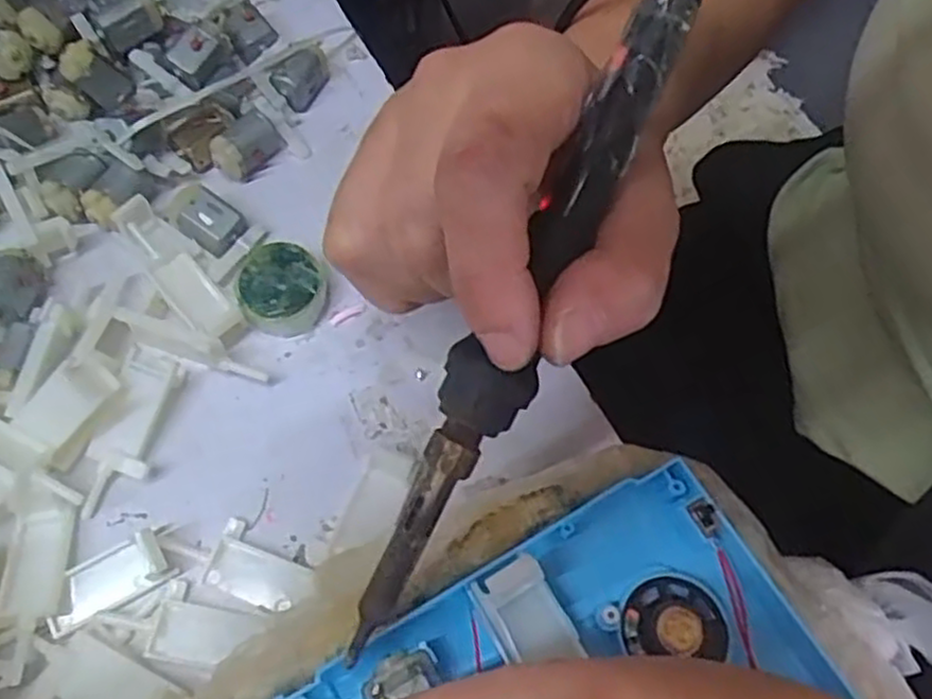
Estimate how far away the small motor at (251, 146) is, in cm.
32.4
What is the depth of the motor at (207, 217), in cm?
30.5
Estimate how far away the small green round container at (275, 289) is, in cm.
29.4
